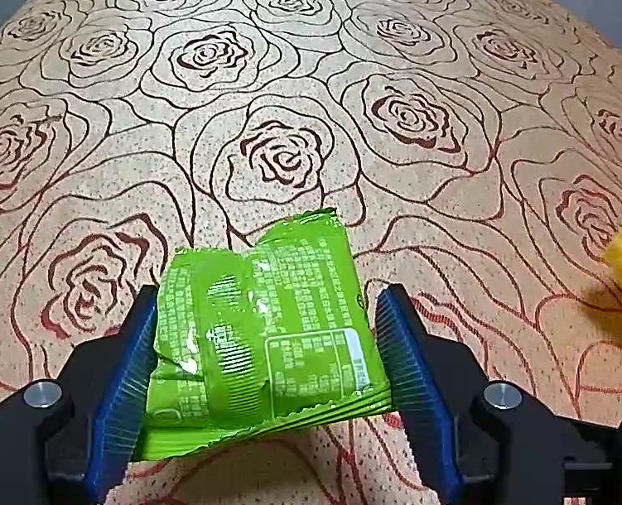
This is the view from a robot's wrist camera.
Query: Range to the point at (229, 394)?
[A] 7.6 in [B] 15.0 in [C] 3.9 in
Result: [C]
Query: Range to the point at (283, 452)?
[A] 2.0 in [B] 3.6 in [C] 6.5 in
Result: [C]
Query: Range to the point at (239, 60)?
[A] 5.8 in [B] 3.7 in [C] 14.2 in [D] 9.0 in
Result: [C]
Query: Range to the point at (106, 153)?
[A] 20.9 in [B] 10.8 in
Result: [B]
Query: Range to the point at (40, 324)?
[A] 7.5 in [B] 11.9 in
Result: [A]
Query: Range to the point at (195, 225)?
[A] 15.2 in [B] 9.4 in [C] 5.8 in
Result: [B]
